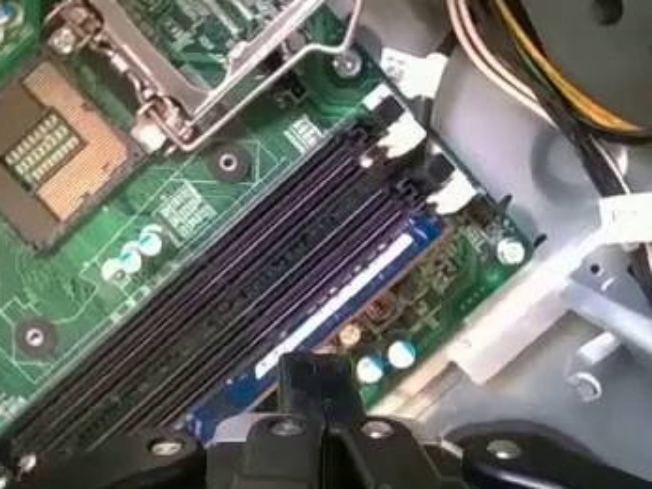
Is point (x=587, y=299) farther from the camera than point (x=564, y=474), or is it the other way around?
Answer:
Point (x=587, y=299).
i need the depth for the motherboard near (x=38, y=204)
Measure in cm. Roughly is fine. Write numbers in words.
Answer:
Twenty centimetres.
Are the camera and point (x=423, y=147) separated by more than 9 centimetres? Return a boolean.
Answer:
True
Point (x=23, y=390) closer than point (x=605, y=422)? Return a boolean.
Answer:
True
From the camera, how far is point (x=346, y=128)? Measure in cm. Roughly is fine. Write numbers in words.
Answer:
Twenty centimetres.
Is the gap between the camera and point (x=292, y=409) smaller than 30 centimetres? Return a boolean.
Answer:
True
